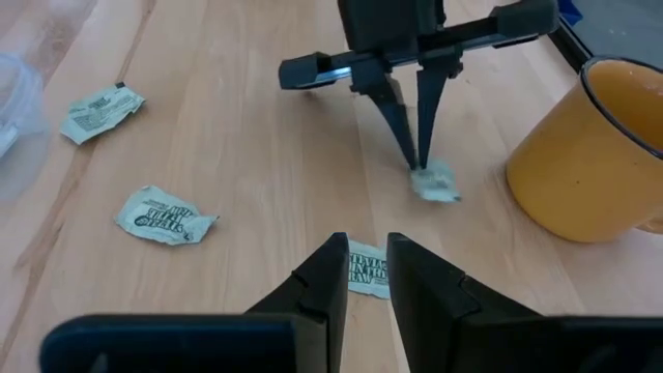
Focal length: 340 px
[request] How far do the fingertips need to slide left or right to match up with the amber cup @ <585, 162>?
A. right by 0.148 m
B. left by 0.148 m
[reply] A.
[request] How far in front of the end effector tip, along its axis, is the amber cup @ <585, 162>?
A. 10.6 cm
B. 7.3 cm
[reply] A.
